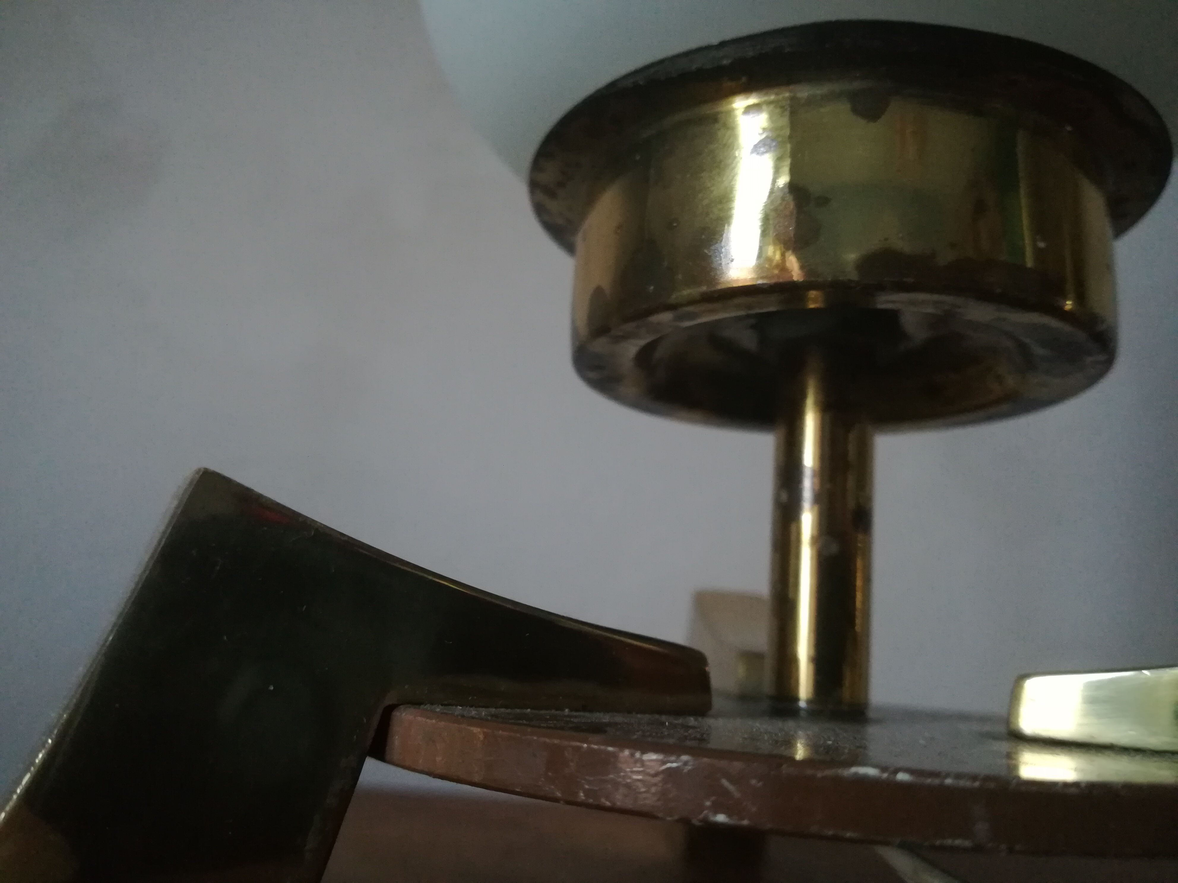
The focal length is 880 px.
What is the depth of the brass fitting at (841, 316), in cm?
12.9
